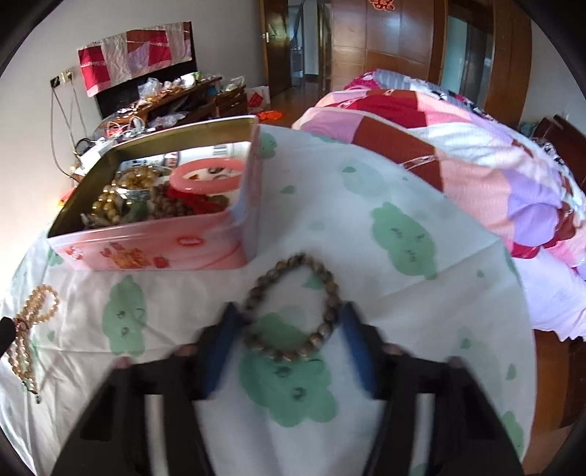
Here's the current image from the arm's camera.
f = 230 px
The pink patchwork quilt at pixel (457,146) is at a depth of 0.361 m.
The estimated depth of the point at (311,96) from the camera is 2.625 m.
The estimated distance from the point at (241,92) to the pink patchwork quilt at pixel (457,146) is 1.738 m.
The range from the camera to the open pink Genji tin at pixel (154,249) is 0.125 m.
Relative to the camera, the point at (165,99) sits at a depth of 0.906 m.
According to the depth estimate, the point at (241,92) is 1.500 m from the camera.
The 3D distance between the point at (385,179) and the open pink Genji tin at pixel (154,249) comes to 0.196 m.
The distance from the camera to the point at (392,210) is 0.161 m.
